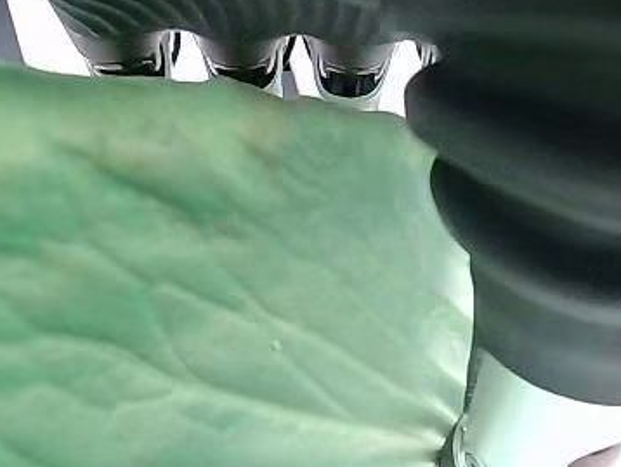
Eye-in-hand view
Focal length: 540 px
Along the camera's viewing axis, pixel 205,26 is 0.089 m out.
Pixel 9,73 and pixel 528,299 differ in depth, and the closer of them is pixel 528,299.
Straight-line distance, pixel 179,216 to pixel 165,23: 0.029 m.
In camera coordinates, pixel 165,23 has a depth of 0.090 m.
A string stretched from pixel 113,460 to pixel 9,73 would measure 0.061 m.
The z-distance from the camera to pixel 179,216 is 0.090 m.
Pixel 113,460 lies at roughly 0.082 m from the camera.
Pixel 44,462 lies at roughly 0.077 m from the camera.
